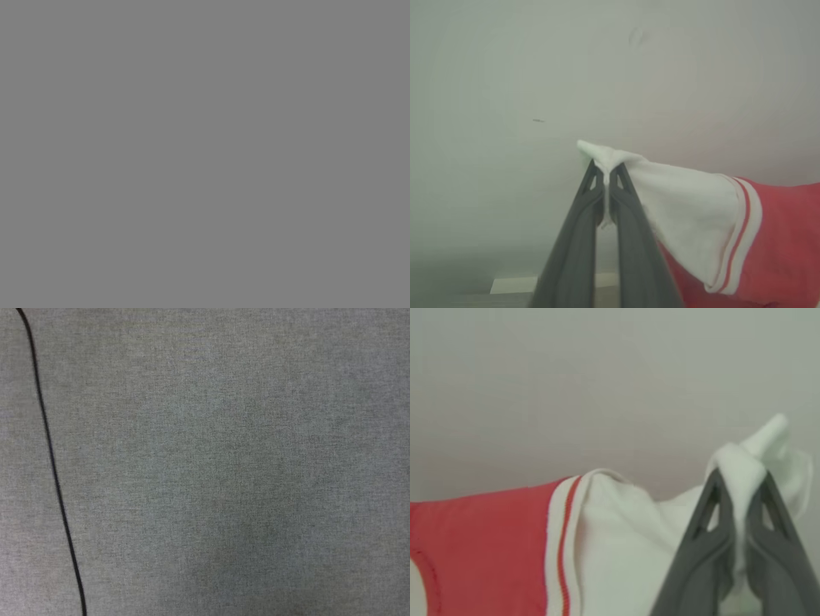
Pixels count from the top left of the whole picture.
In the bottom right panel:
how far away is pixel (501, 479) from the camera in this shot
Options: 84.5 cm | 17.9 cm | 38.8 cm
Answer:
38.8 cm
how far away is pixel (441, 383) from the camera in this shot
Options: 34.4 cm | 17.1 cm | 8.5 cm | 4.2 cm
Answer:
34.4 cm
how far away is pixel (564, 430) from the camera in this shot
Options: 33.1 cm | 19.0 cm
Answer:
33.1 cm
how far away is pixel (556, 334) from the camera in this shot
Options: 173.7 cm | 28.4 cm | 51.9 cm | 95.0 cm
Answer:
28.4 cm
